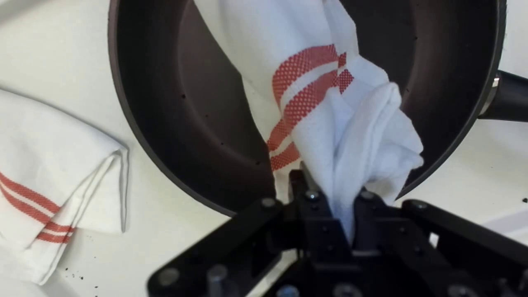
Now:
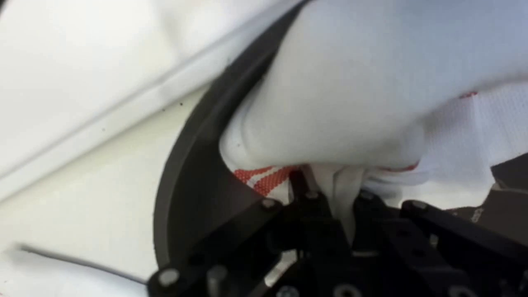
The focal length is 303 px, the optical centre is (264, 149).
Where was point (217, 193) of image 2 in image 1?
[170, 17]
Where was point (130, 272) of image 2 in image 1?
[89, 117]
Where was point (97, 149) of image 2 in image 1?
out of view
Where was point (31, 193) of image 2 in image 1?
[21, 20]
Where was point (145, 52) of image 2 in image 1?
out of view
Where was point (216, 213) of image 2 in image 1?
[168, 37]
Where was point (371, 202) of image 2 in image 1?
on the gripper
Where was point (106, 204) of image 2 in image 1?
[82, 36]
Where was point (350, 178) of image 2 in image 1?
moved
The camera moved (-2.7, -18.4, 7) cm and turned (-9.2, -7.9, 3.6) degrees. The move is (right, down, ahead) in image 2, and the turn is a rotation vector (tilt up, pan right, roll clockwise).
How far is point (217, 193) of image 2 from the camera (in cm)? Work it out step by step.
In image 1: (170, 17)
Lens distortion: small
Corrected for the turn = (170, 17) rotated by (9.2, 7.9, -3.6) degrees = (198, -34)
Shift in y = -34 - 193 = -227 px
Pixels from centre = -34 - 149 = -183 px
Depth = (focal length · move down - pixels from centre · move ahead) / shift = (303 · (-18.4) - (-183) · 7) / (-227) = (-5575.2 - (-1281)) / (-227) = -4294.2 / (-227) = 18.9 cm
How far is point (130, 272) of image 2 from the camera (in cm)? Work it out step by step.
In image 1: (89, 117)
Lens distortion: small
Corrected for the turn = (89, 117) rotated by (9.2, 7.9, -3.6) degrees = (134, 80)
Shift in y = 80 - 272 = -192 px
Pixels from centre = 80 - 149 = -69 px
Depth = (focal length · move down - pixels from centre · move ahead) / shift = (303 · (-18.4) - (-69) · 7) / (-192) = (-5575.2 - (-483)) / (-192) = -5092.2 / (-192) = 26.5 cm
